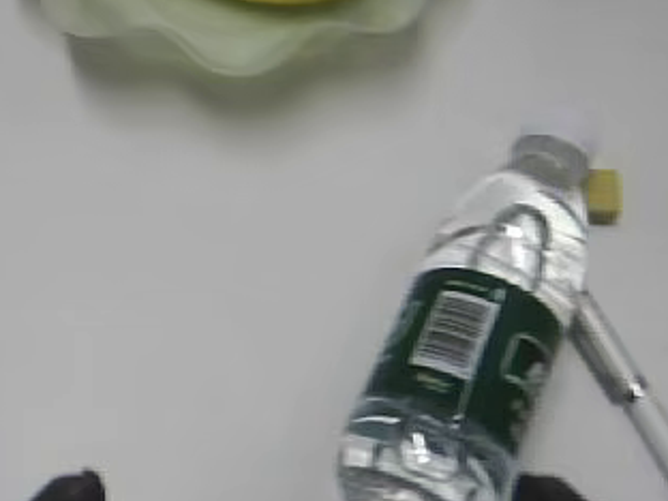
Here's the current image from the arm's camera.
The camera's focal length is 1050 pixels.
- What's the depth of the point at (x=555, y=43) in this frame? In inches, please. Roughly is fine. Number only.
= 20
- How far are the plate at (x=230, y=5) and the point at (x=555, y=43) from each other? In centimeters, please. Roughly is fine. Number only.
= 16
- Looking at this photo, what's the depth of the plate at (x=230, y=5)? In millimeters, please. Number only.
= 504
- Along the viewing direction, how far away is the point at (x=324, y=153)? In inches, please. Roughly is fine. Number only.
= 18
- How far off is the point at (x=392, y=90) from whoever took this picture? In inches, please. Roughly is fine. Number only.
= 19
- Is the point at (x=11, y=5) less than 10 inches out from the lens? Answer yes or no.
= No.
